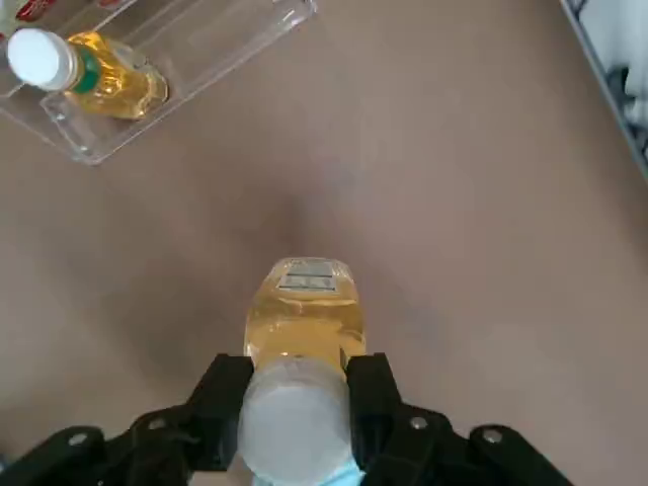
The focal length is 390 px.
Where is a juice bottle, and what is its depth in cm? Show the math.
Pixel: (102, 75)
Edge pixels: (74, 101), (101, 36)
Span in pixels = √((101 − 74)² + (101 − 36)²) = 70 px
Real span ≈ 6.4 cm
Distance from the camera = focal length × real span ÷ span in pixels = 390 × 6.4 ÷ 70 = 35.7 cm
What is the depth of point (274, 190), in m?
0.471
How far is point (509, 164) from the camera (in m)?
0.465
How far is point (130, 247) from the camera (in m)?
0.487
